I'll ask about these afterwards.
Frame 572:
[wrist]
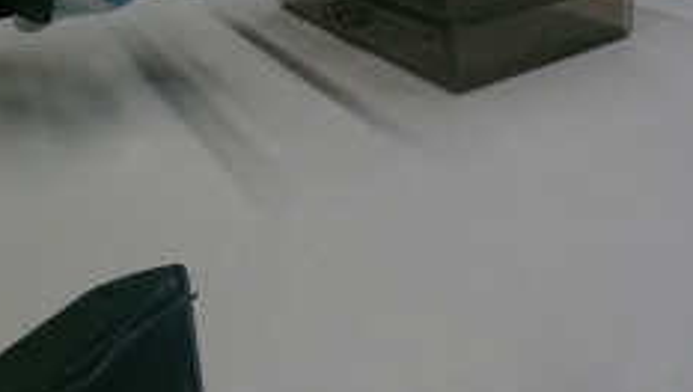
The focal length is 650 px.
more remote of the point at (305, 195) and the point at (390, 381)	The point at (305, 195).
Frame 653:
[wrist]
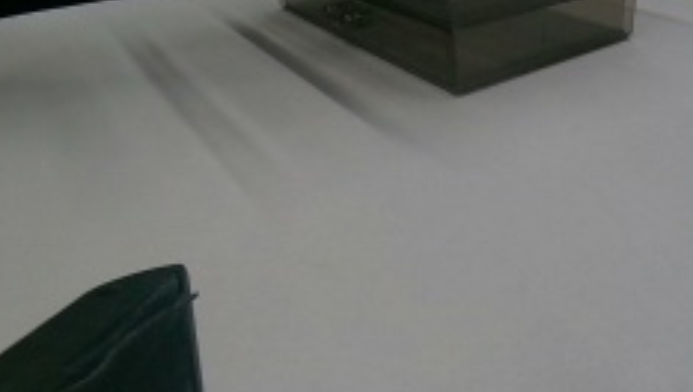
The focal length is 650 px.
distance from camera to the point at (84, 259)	25.8 cm.
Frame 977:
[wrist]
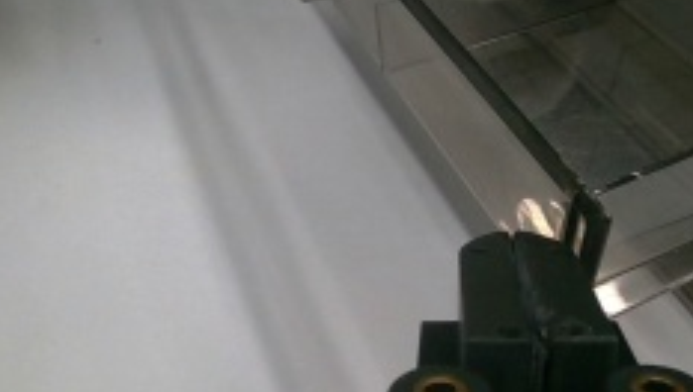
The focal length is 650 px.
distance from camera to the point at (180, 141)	24.9 cm.
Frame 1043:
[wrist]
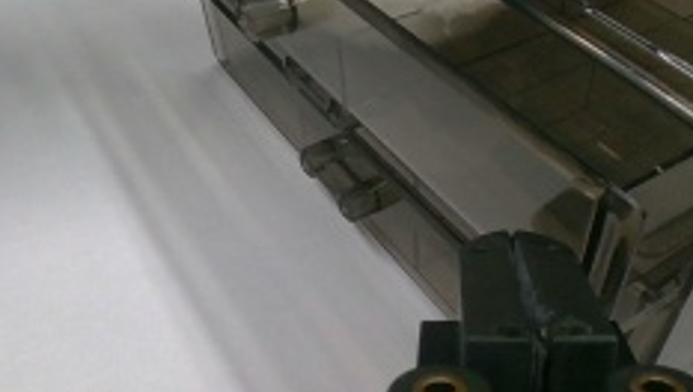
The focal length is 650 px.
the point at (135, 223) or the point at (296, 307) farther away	The point at (135, 223).
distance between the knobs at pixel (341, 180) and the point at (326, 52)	4.4 cm.
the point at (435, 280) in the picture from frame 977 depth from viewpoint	19.6 cm.
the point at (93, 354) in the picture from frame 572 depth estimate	7.1 cm.
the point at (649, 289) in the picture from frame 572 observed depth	19.1 cm.
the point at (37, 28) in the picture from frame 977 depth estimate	30.4 cm.
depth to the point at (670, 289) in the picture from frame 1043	8.4 cm.
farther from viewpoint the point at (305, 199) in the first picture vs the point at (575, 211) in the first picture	The point at (305, 199) in the first picture.
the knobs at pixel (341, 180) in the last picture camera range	21.3 cm.
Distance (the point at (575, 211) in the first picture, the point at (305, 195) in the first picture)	11.0 cm.
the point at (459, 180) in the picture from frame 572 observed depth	26.6 cm.
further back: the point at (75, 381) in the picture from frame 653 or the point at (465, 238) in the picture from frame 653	The point at (465, 238) in the picture from frame 653.
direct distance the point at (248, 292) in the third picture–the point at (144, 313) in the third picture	3.0 cm.
